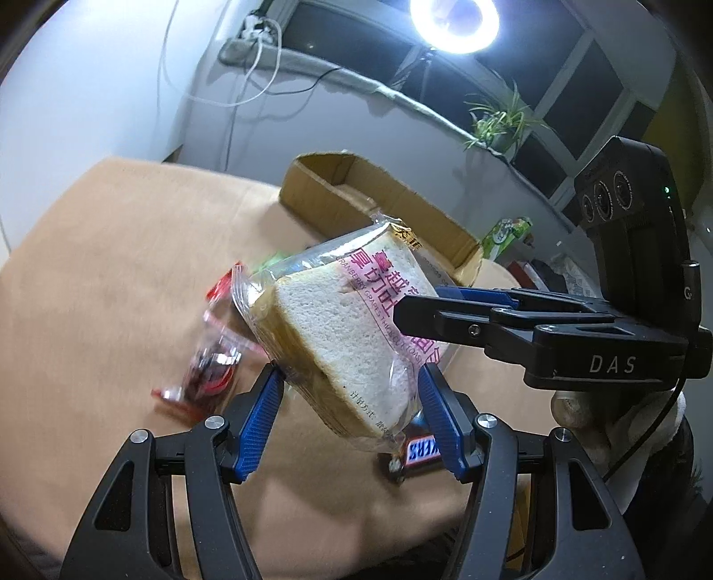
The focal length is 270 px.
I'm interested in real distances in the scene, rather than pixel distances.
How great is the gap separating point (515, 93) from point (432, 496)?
102.5 cm

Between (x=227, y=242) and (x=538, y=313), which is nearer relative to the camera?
(x=538, y=313)

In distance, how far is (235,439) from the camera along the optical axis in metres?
0.067

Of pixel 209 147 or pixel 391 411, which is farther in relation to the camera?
pixel 209 147

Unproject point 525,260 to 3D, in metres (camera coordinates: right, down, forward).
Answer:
(0.701, -0.143, 0.939)

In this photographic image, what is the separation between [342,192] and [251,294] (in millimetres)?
360

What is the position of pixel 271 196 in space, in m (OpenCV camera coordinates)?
(-0.106, -0.132, 0.335)

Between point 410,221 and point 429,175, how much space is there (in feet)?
1.511

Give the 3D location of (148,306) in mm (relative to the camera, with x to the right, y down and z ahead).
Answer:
(-158, 8, 171)

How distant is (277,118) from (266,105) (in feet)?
0.163

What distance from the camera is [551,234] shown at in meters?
0.992

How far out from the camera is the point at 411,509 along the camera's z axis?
0.156m

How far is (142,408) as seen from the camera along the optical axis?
0.127 meters

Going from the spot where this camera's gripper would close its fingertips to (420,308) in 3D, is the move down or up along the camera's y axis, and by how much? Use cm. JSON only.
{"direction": "up", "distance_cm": 3.0}

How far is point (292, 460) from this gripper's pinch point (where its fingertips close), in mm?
85

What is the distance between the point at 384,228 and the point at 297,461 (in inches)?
6.16

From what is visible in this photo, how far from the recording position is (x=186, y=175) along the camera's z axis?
0.290 m

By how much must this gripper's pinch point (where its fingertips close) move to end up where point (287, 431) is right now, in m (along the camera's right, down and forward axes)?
(-0.043, 0.056, 0.035)

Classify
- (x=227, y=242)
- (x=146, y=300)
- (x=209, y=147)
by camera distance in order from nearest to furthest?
(x=146, y=300) → (x=227, y=242) → (x=209, y=147)

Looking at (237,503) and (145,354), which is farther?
(145,354)

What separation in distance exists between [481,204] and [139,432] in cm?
103.8

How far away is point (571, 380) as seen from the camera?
0.208ft

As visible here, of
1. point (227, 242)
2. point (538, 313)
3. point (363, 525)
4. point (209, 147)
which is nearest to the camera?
point (538, 313)

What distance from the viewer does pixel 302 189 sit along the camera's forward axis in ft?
0.988

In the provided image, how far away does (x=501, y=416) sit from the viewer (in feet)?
0.840

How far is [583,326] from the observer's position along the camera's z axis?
67 millimetres

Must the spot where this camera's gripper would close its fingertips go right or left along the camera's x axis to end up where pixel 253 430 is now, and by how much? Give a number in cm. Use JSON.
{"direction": "left", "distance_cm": 3.0}
